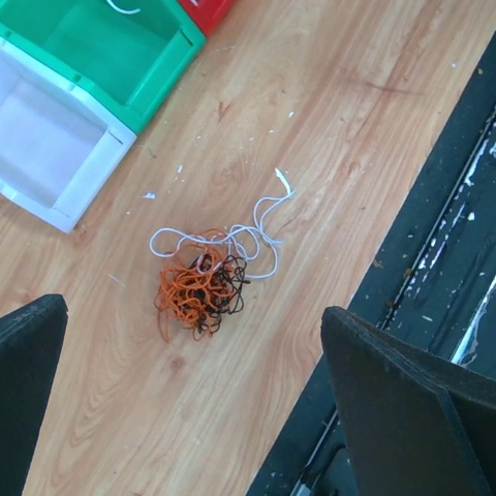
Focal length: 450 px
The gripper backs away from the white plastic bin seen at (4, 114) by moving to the right.
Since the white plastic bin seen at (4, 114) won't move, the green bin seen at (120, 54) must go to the left in the image to meet it.
